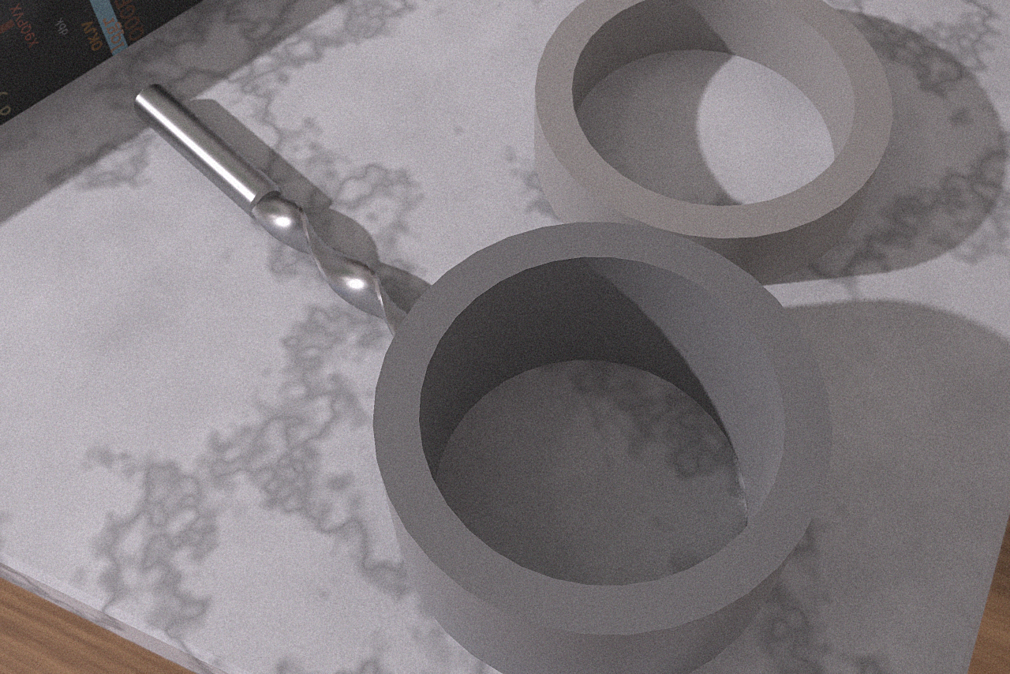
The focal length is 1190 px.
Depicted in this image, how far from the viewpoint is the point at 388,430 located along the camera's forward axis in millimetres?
246

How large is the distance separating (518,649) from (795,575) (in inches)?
2.91

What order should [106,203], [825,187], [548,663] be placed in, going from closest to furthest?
1. [548,663]
2. [825,187]
3. [106,203]

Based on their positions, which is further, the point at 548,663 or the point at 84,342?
the point at 84,342

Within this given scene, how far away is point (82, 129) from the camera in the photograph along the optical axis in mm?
349

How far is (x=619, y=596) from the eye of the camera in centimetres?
22.8

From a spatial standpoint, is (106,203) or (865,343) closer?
(865,343)

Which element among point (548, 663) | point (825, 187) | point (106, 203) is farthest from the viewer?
point (106, 203)

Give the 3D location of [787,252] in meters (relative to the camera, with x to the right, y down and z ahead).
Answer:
(0.073, -0.022, 0.309)

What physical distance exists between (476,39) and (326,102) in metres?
0.051

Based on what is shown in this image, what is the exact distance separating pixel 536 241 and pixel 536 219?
0.207 ft

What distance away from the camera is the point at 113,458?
296 millimetres

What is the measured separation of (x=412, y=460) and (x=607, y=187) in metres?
0.101

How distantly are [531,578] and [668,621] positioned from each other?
0.090ft

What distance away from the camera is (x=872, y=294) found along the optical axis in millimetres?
317

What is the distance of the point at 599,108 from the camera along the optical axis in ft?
1.150

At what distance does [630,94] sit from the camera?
0.353 metres

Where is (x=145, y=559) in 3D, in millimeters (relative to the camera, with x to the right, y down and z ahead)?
(-85, 53, 283)

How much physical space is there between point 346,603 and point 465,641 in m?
0.031

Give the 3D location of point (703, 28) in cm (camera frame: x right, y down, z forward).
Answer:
(5.9, -9.2, 35.4)

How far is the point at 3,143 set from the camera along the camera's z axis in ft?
1.138

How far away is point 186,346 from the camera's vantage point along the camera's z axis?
31.2cm
